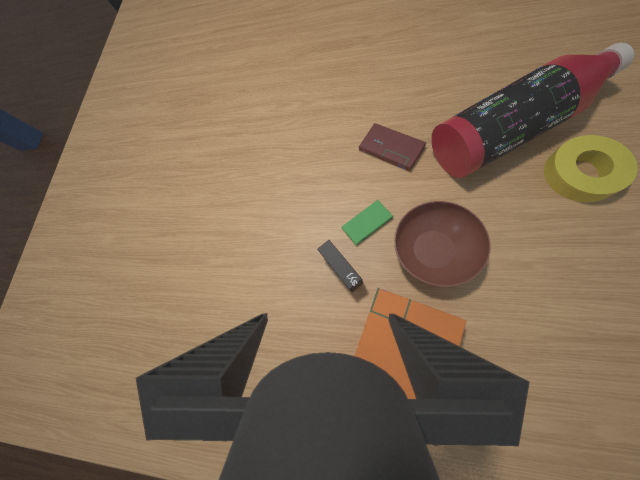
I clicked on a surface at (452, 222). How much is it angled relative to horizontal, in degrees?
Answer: 44
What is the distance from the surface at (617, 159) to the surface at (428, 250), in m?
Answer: 0.205
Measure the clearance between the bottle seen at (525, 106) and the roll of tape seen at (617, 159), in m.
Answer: 0.020
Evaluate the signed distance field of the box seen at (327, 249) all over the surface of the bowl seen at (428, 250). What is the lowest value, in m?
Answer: 0.042
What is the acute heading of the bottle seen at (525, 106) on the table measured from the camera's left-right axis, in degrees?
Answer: 27
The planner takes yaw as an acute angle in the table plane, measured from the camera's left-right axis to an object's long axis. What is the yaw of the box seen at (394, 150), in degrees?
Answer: 33
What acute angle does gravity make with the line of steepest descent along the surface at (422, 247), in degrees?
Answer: 90
